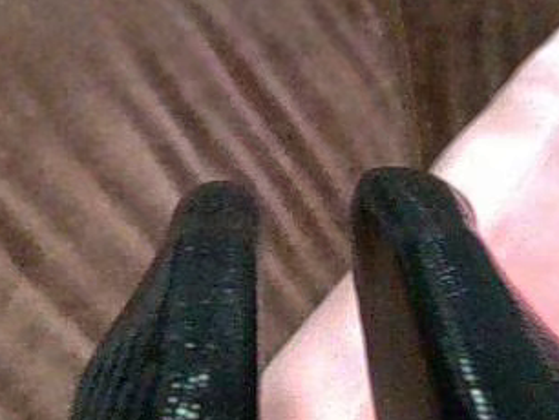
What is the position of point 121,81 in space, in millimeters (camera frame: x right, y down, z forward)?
(-93, -76, 427)

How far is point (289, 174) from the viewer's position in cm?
49.6

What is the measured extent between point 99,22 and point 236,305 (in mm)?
388

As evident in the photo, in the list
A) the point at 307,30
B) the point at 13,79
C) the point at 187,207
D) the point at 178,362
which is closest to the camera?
the point at 178,362

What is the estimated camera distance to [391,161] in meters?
0.547

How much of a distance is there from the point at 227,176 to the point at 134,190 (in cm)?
6.6

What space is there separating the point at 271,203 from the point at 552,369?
42.7cm

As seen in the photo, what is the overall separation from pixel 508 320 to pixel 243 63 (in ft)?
1.374

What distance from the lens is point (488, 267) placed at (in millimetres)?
74

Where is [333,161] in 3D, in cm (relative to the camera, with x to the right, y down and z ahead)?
(3.6, -3.4, 51.7)

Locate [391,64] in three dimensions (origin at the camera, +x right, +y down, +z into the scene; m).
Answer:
(0.079, -0.104, 0.527)

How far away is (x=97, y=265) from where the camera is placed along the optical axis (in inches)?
16.11

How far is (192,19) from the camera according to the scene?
0.454 m

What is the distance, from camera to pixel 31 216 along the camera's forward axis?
38.6 cm

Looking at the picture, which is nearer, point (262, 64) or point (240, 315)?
point (240, 315)

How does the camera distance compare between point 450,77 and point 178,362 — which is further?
point 450,77

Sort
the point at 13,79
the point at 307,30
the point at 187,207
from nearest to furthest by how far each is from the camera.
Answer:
the point at 187,207, the point at 13,79, the point at 307,30

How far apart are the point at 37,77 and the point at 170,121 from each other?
0.273 ft

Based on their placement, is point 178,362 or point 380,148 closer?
point 178,362

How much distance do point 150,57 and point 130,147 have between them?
5.7 centimetres

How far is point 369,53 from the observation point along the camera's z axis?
0.517m

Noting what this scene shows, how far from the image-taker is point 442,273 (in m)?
0.072

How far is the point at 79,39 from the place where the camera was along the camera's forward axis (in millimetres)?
416
